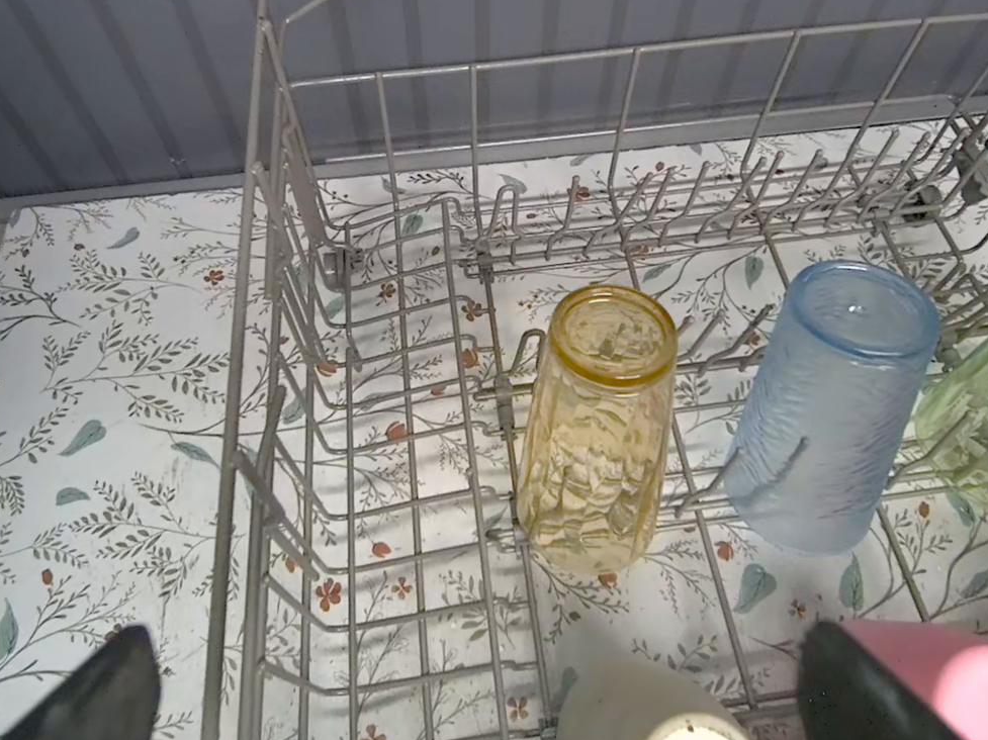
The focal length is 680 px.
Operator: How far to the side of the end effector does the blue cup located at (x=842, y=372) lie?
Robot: 6.7 inches to the right or so.
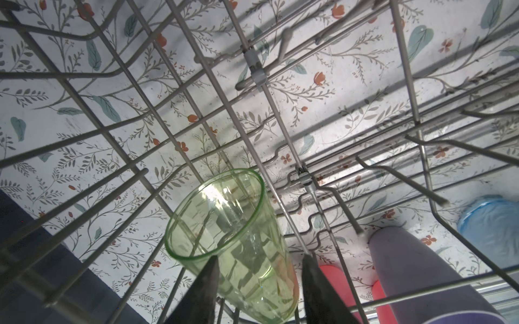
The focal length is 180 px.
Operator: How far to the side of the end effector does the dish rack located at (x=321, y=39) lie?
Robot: 2.2 inches to the right or so.
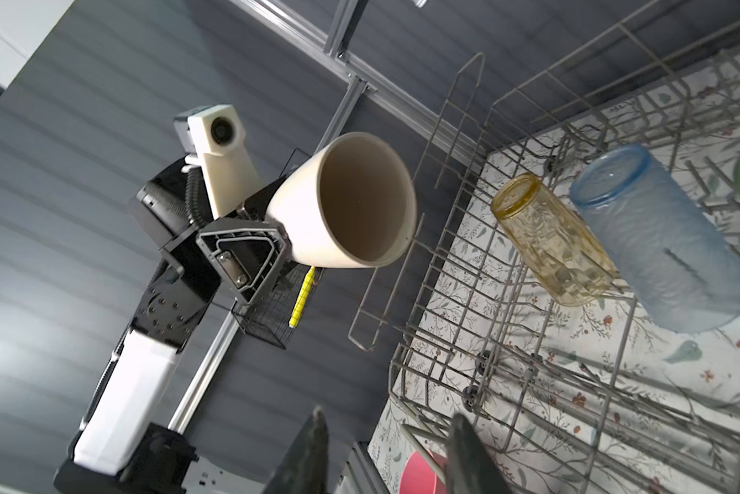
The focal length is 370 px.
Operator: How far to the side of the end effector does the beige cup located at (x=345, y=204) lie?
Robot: 1.4 inches to the left or so.
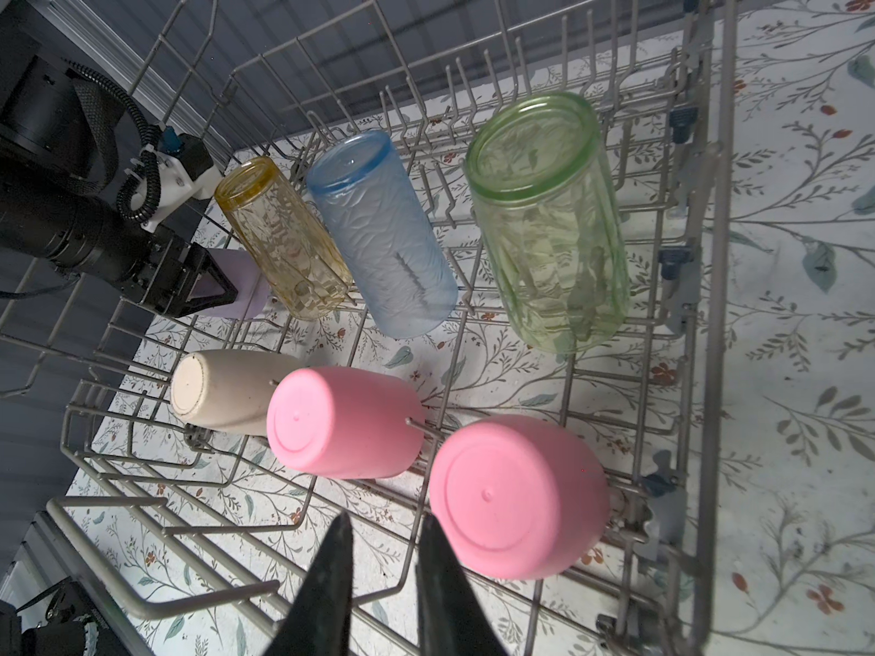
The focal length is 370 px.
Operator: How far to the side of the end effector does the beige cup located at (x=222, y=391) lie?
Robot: 5.2 inches to the left or so.
